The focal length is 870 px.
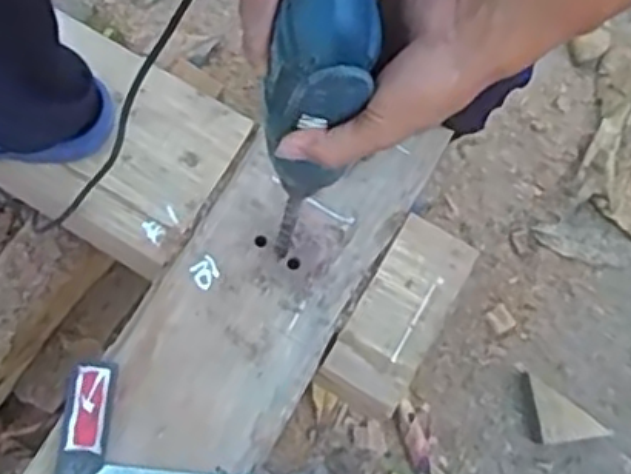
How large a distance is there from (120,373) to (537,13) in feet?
1.64

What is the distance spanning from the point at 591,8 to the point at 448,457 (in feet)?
2.75

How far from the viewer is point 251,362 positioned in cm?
79.2

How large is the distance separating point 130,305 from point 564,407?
57.0 cm

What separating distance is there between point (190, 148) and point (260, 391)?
0.24 m

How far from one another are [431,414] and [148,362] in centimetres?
49.9

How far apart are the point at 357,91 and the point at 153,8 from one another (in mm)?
897

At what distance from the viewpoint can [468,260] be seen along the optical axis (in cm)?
84.5

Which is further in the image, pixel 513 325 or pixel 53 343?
pixel 513 325

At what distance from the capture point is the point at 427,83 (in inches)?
17.55

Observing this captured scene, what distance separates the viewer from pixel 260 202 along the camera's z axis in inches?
32.63

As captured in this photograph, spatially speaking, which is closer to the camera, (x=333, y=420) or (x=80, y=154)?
(x=80, y=154)

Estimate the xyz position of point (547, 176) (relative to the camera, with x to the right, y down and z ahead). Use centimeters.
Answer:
(32.2, -8.7, 126.1)

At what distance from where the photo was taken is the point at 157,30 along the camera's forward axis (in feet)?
4.14

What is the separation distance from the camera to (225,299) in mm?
804

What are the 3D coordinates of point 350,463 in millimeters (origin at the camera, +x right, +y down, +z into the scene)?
(41, 284, 1135)

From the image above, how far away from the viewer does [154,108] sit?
84.1 centimetres

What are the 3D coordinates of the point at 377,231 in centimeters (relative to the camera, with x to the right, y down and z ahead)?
(5.8, -0.6, 83.8)

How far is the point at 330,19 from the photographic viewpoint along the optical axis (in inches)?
17.24

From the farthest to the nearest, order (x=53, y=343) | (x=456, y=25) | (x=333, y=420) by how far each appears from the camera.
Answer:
(x=333, y=420)
(x=53, y=343)
(x=456, y=25)

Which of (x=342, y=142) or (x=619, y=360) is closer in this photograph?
(x=342, y=142)

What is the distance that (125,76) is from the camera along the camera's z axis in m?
0.85

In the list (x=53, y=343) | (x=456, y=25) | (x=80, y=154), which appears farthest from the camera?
(x=53, y=343)
